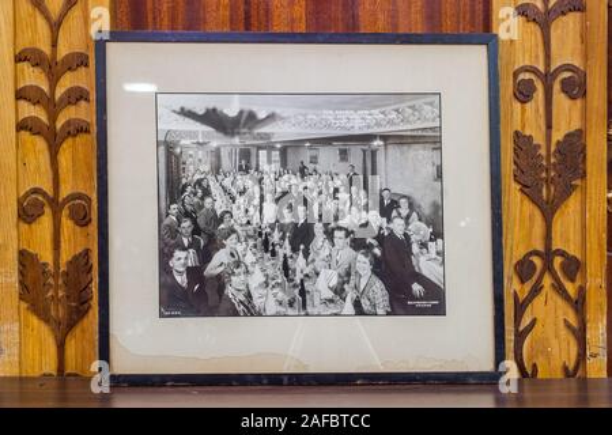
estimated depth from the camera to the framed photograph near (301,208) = 45 inches
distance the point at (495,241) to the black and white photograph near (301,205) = 9 inches
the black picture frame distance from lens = 44 inches
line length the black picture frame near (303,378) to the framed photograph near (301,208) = 8 inches
